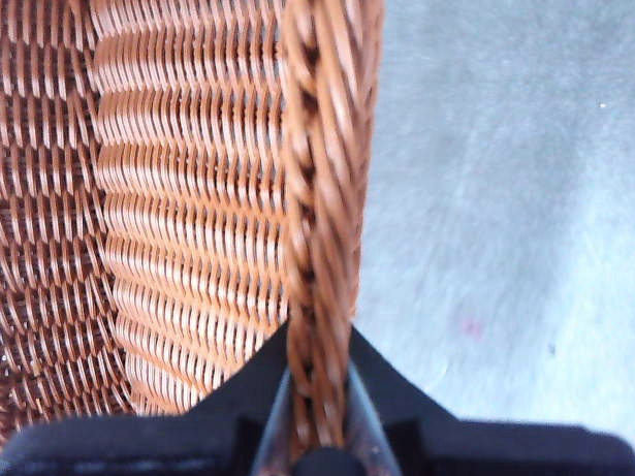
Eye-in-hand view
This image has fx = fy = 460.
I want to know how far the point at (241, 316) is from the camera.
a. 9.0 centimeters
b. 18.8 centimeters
b
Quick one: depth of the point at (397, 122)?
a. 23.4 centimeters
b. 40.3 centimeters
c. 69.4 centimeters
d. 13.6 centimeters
a
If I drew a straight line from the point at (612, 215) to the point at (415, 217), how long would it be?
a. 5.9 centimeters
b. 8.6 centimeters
b
